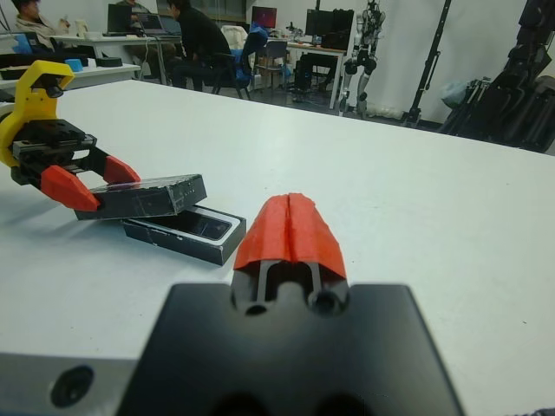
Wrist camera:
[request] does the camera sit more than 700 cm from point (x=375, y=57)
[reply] Nope.
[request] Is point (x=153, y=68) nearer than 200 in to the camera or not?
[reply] Yep.
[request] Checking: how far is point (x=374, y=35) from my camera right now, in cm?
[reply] 254
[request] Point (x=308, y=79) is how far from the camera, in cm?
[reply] 366
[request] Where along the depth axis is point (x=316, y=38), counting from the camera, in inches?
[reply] 129
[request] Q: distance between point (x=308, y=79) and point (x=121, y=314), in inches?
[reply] 161
